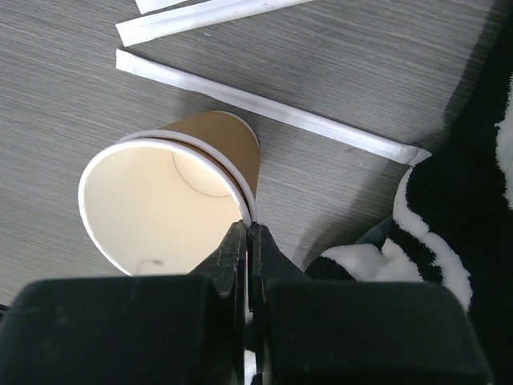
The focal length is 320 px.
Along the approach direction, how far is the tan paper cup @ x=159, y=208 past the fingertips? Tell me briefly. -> That'd be 3.0 centimetres.
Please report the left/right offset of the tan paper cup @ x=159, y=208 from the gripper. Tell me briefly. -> That's 5.6 centimetres to the left.
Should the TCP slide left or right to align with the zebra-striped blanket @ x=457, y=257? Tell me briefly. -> Hmm, right.
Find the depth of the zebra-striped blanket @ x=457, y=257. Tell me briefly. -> Depth: 16.9 centimetres.
